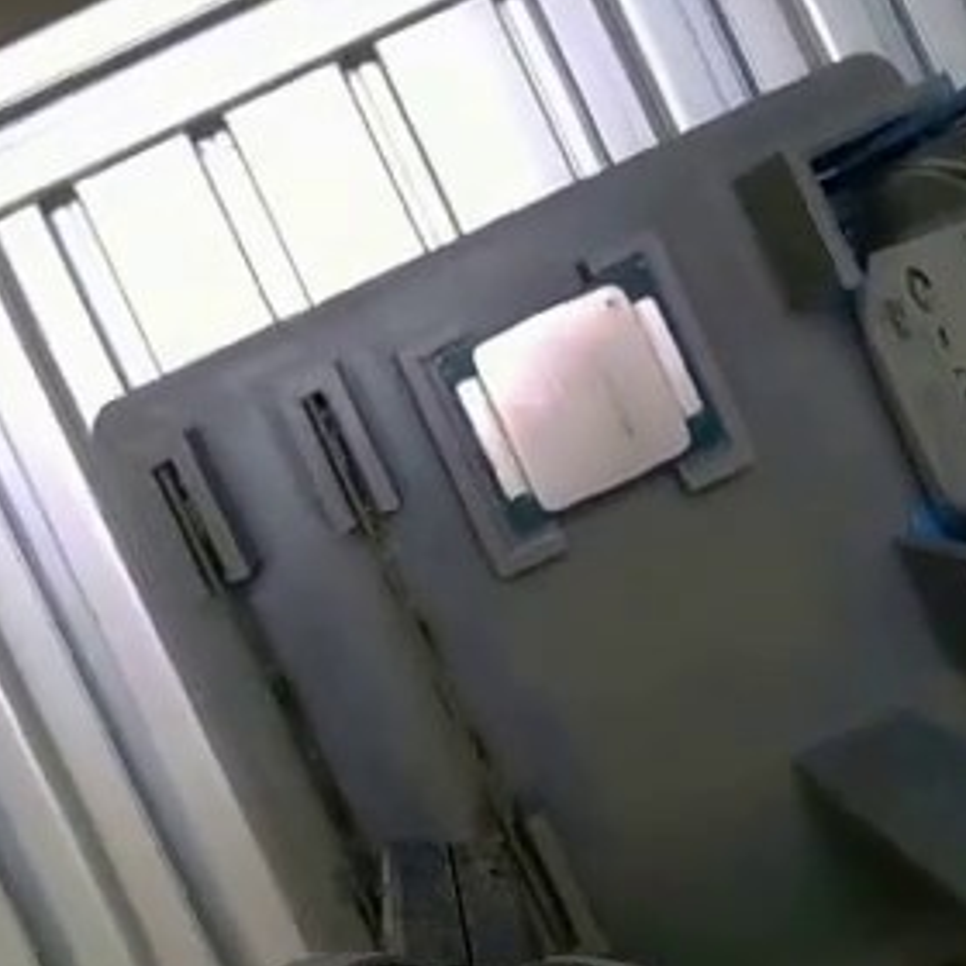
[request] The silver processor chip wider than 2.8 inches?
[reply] No.
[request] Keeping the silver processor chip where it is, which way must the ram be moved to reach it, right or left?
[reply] Right.
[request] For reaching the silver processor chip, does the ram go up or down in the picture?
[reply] Up.
